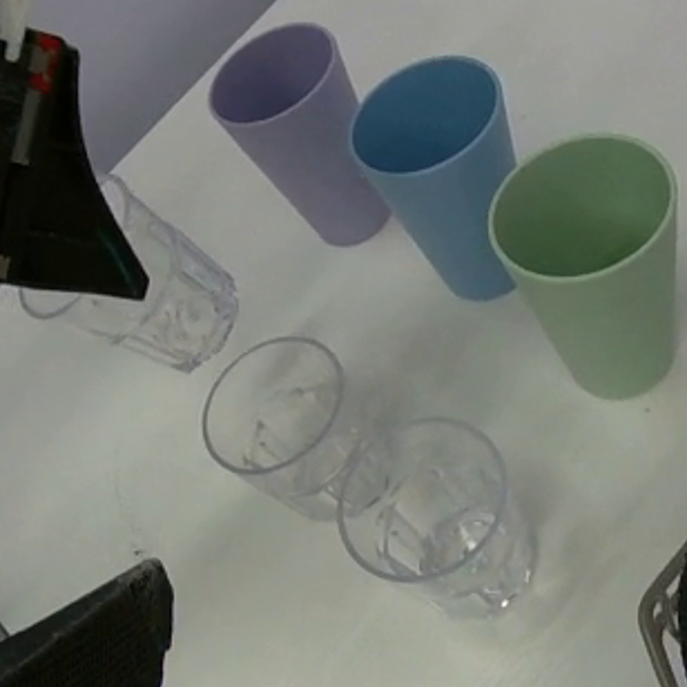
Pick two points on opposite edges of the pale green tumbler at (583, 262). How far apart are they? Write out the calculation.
Actual size ≈ 13.1 cm
Opposite edges: (583, 137), (583, 386)
Apparent size = 386 − 137 = 249 px
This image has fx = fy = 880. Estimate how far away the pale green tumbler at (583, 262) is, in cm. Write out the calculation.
Distance from the camera = focal length × actual size ÷ apparent size = 880 × 13.1 ÷ 249 = 46.3 cm
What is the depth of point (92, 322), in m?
0.437
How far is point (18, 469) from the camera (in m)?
0.630
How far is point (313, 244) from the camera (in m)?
0.631
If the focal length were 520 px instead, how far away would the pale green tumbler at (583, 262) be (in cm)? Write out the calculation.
Distance from the camera = focal length × actual size ÷ apparent size = 520 × 13.1 ÷ 249 = 27.4 cm
